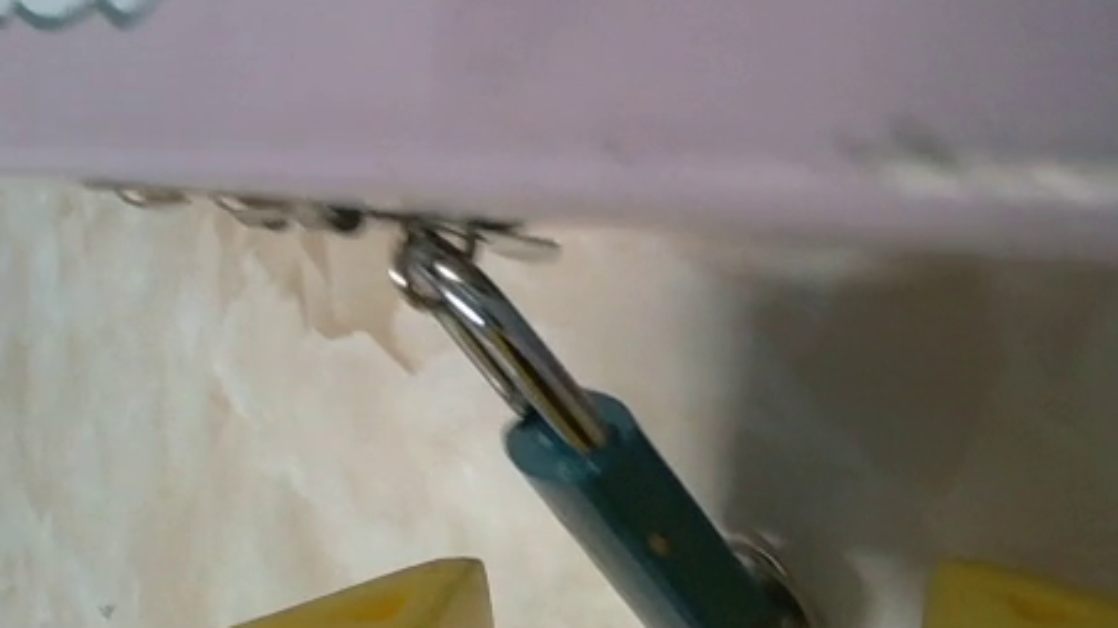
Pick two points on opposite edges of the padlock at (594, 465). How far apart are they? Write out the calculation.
True span ≈ 1.1 cm
Opposite edges: (547, 503), (640, 429)
Span in the image = √((640 − 547)² + (503 − 429)²) = 119 px
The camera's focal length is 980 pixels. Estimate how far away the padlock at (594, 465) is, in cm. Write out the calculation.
Distance = focal length × true span / span in the image = 980 × 1.1 / 119 = 9.1 cm
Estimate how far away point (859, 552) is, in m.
0.11
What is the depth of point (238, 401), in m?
0.20
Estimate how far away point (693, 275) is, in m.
0.12
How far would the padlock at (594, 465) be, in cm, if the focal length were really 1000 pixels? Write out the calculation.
Distance = focal length × true span / span in the image = 1000 × 1.1 / 119 = 9.2 cm
